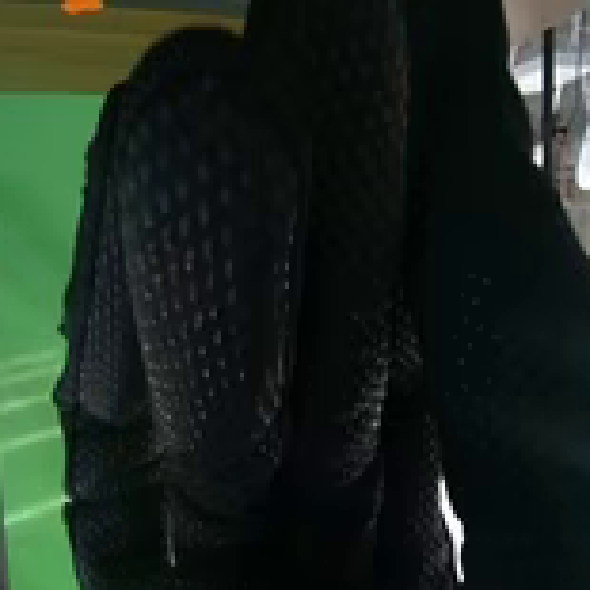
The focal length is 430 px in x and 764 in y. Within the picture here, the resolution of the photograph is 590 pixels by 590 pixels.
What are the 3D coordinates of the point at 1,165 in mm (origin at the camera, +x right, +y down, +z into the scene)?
(-696, -174, 964)

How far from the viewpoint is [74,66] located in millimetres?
306

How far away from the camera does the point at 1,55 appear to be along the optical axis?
0.269m

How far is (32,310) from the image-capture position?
0.999 metres

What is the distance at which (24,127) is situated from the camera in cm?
97.5

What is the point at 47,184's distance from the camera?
1009 mm

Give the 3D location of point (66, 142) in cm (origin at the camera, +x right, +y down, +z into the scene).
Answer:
(-56.2, -21.1, 101.7)

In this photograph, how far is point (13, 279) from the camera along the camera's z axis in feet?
3.219

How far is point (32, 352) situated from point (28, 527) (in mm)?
237

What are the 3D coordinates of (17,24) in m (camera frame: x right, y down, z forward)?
(-0.164, -0.090, 0.242)

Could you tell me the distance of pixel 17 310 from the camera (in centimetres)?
98.3

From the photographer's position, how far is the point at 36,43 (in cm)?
26.5

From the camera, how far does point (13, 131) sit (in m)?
0.967
